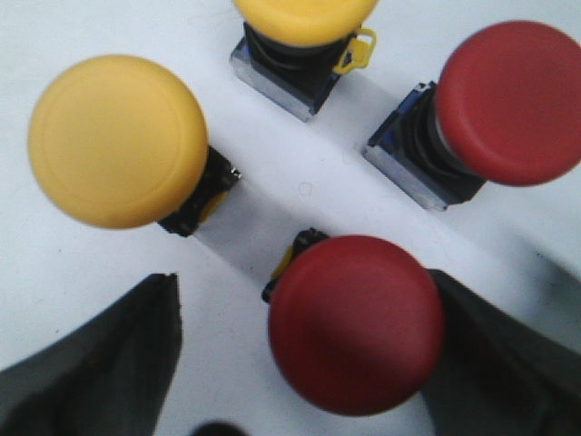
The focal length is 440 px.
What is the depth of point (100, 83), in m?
0.095
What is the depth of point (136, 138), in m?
0.095
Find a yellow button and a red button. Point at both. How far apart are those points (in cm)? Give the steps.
Yellow button: at (118, 135), depth ≈ 9.5 cm
Red button: at (356, 322), depth ≈ 9.4 cm
Gap across the image ≈ 6.4 cm
Depth gap = 9.5 - 9.4 = 0.1 cm
Distance = √(gap across the image² + depth gap²) = √(6.4² + 0.1²) = 6.4 cm
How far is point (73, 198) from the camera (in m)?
0.094
